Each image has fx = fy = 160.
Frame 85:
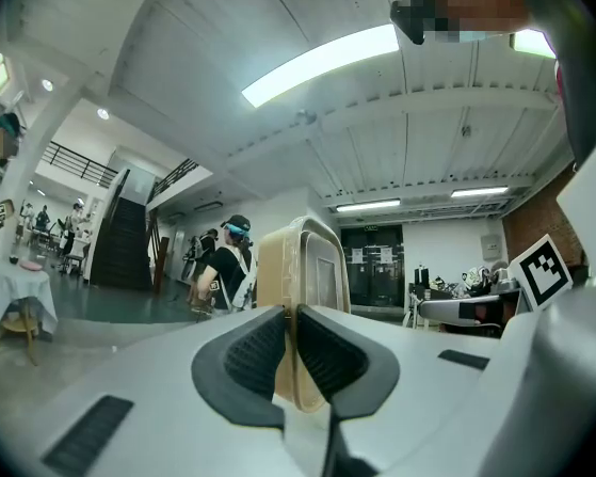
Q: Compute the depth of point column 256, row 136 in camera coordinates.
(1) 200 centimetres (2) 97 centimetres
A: 1
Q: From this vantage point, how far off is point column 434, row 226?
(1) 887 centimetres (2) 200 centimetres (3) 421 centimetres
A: 3
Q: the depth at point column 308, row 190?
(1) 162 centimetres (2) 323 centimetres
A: 2
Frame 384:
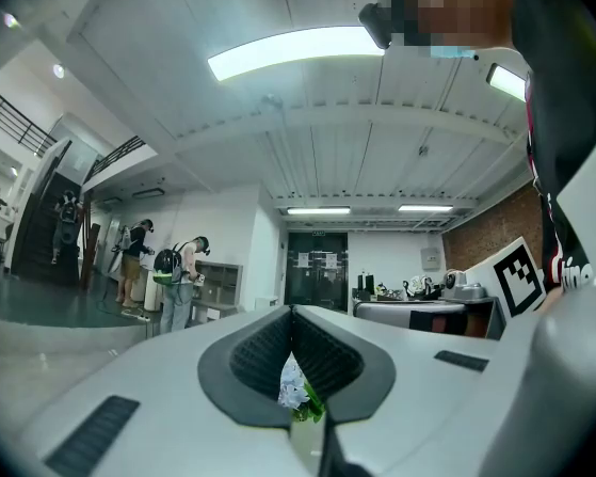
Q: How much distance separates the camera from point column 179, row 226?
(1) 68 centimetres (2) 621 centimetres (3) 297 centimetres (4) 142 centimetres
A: 3
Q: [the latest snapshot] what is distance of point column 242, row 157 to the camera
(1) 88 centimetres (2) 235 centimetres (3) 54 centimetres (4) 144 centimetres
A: 2
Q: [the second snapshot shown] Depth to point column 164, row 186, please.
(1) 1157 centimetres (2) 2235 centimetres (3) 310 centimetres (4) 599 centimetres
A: 3
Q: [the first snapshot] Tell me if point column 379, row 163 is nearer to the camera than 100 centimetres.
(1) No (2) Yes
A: 1
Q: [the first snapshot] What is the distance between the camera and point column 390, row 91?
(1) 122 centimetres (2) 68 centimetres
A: 1
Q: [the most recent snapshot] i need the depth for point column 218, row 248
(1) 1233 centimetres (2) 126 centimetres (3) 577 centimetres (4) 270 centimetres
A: 4
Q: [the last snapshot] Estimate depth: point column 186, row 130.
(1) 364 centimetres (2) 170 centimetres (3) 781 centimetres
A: 2
